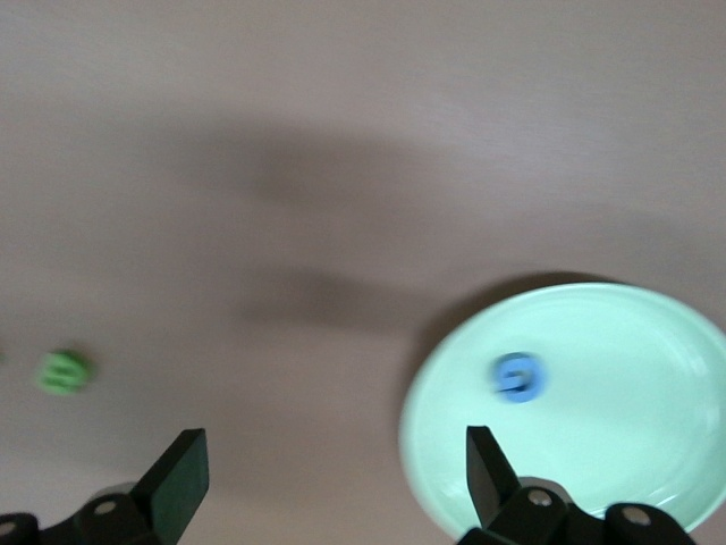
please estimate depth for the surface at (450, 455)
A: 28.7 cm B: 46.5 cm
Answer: A
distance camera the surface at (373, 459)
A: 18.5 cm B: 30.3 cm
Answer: B
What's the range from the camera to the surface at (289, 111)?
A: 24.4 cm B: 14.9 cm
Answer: A
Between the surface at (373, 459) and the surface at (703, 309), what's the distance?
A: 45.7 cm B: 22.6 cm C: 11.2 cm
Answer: B
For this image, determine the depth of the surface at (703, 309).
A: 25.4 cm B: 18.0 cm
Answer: A
